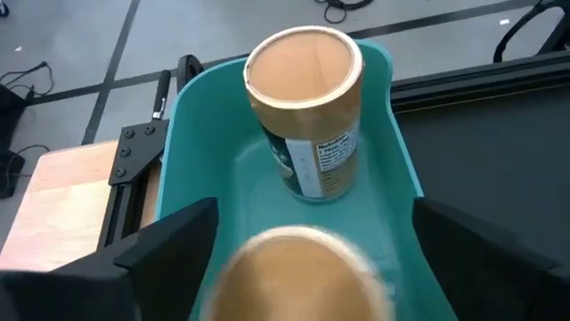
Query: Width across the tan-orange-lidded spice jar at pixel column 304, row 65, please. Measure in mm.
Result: Probably around 56mm.
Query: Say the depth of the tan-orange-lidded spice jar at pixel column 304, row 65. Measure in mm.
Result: Roughly 143mm from the viewpoint.
